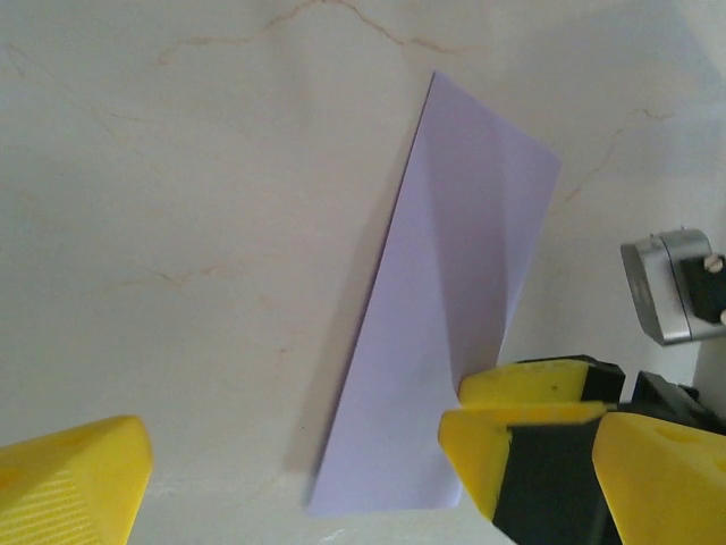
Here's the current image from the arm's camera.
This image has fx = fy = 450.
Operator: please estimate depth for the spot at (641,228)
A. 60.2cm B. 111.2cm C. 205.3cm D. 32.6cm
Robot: D
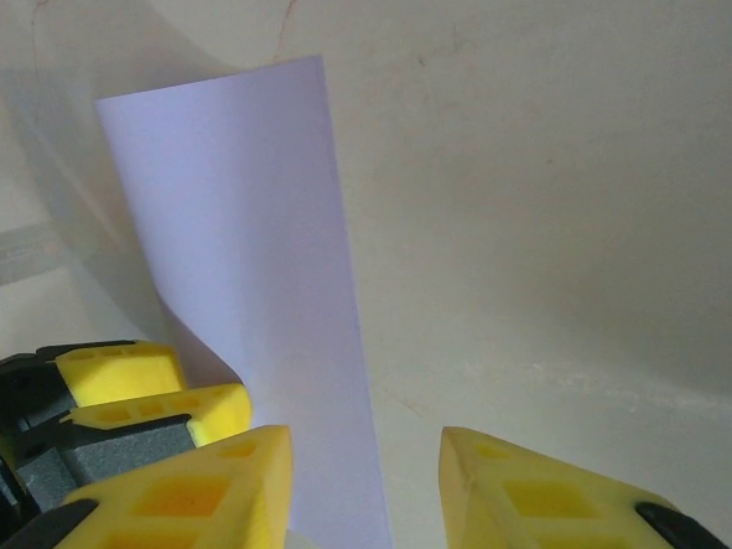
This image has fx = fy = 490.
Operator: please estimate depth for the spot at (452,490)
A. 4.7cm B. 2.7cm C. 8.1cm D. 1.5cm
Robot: C
